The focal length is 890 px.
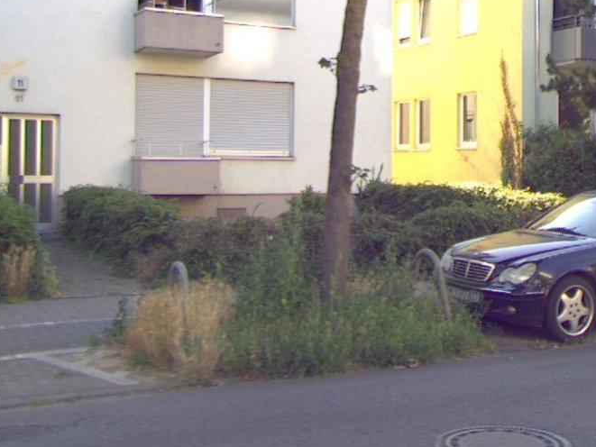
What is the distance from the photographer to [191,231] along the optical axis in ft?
38.5

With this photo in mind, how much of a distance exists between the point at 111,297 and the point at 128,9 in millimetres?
9398

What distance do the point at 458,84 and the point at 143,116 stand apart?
10173 mm

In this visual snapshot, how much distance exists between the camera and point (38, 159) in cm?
1782

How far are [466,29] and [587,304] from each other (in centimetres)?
1710

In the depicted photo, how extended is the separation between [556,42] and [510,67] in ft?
4.41

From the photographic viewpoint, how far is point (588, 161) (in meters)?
20.3

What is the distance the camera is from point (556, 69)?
65.2ft

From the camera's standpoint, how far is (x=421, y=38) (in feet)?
87.2

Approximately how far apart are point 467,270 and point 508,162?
49.0ft

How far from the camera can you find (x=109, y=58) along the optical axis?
18081 mm

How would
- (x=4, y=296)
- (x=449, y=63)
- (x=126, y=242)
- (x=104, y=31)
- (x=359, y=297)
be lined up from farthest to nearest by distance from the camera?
(x=449, y=63)
(x=104, y=31)
(x=126, y=242)
(x=4, y=296)
(x=359, y=297)

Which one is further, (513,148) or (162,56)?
(513,148)

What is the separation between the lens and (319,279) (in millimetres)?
8201

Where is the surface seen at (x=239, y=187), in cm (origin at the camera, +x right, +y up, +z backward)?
(-124, 78, -1951)

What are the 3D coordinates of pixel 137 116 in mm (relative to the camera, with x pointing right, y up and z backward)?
(-3260, 2139, -18536)

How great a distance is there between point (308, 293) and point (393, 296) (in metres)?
0.81

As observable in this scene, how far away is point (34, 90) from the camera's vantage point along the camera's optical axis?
57.4ft

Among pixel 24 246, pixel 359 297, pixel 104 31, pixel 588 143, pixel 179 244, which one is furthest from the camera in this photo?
pixel 588 143

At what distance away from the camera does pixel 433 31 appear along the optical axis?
26.0m

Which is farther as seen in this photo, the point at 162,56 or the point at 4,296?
the point at 162,56

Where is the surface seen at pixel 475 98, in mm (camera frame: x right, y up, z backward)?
(4976, 3337, -24207)

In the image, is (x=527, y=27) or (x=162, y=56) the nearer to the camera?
(x=162, y=56)
